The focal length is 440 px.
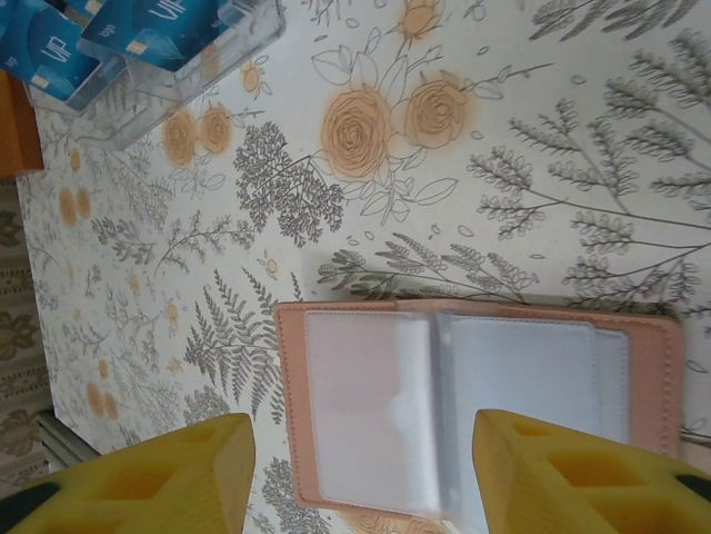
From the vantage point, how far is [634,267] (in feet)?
0.459

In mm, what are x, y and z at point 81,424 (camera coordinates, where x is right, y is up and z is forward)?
(-324, -184, 501)

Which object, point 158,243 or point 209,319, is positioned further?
point 158,243

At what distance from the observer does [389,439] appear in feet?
0.639

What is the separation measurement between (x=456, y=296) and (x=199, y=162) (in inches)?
7.39

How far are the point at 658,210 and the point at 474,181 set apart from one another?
0.201ft

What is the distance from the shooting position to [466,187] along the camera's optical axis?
0.560 ft

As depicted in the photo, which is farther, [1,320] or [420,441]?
[1,320]

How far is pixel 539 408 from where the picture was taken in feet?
0.531

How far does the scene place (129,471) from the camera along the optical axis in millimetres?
70

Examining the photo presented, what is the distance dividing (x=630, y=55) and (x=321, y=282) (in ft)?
0.518

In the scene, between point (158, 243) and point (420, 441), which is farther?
point (158, 243)

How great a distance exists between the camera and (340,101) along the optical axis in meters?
0.201

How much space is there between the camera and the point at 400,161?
187 millimetres

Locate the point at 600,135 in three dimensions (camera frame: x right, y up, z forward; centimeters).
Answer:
(7.9, 4.3, 14.0)

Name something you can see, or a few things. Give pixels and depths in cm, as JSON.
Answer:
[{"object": "orange-brown mat", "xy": [13, 128], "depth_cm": 42.9}, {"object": "holder", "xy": [528, 373], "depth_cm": 16.1}]

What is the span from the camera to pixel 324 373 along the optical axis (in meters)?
0.198

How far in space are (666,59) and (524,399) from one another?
0.121 m
